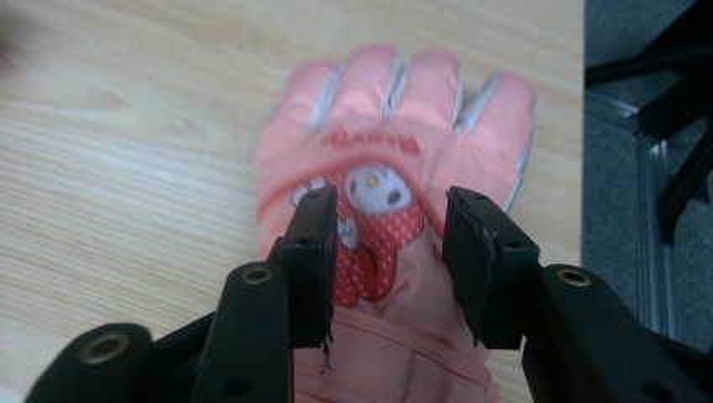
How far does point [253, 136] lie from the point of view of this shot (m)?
0.17m

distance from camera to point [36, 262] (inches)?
5in

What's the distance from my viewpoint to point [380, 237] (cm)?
10cm

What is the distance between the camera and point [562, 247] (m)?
0.17m

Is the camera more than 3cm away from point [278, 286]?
Yes

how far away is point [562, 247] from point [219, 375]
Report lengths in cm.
17cm

